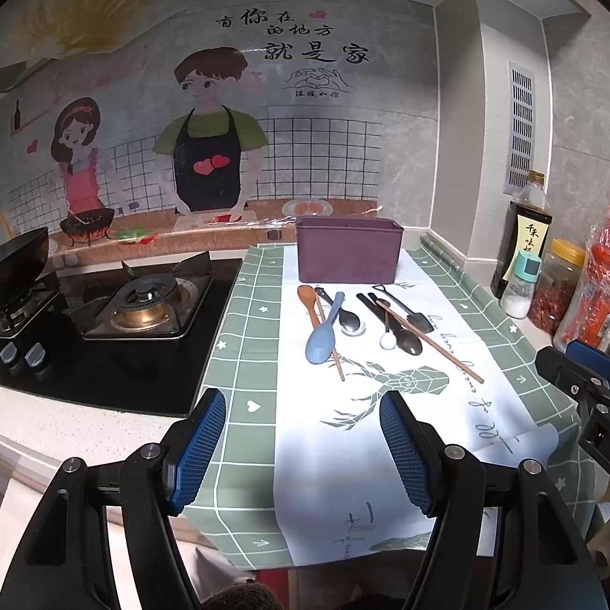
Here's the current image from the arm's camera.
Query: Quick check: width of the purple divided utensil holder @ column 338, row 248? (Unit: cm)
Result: Probably around 18.1 centimetres.
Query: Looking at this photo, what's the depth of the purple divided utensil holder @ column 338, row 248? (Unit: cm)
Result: 48.2 centimetres, roughly.
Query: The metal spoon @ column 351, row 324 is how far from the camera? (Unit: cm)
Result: Roughly 40.8 centimetres from the viewpoint.
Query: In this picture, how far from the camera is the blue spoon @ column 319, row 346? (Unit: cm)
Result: 35.6 centimetres.
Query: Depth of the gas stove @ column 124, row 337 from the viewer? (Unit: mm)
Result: Looks like 376 millimetres.
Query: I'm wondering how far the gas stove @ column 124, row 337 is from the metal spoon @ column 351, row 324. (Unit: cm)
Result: About 34.0 centimetres.
